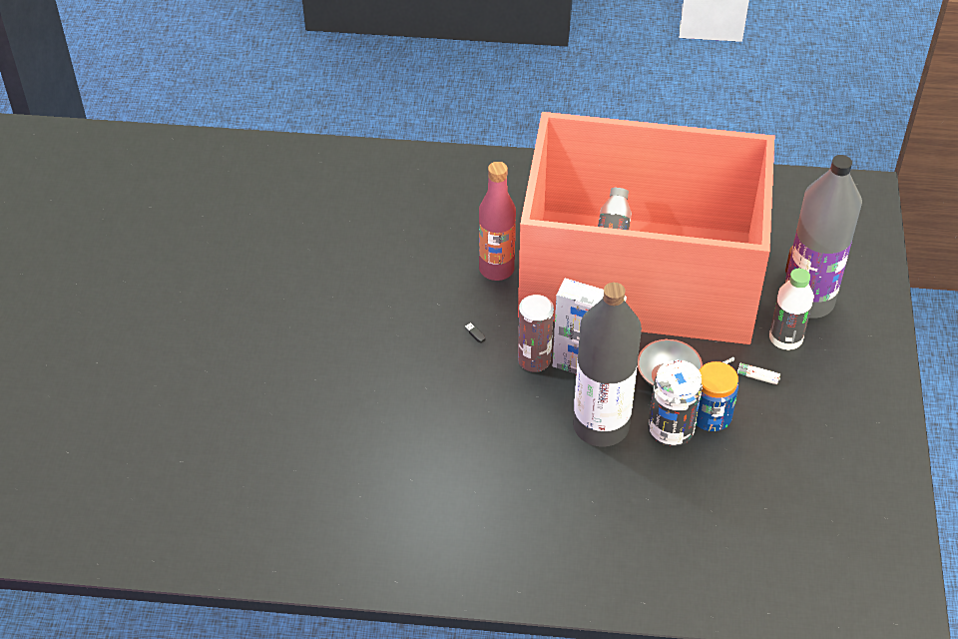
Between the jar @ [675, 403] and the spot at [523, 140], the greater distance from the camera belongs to the spot at [523, 140].
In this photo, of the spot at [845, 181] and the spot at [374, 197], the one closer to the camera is the spot at [845, 181].
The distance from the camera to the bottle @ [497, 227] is 8 ft.
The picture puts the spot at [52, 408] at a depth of 8 ft.
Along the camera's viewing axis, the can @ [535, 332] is 8 ft out.
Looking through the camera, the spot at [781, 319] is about 8 ft away.
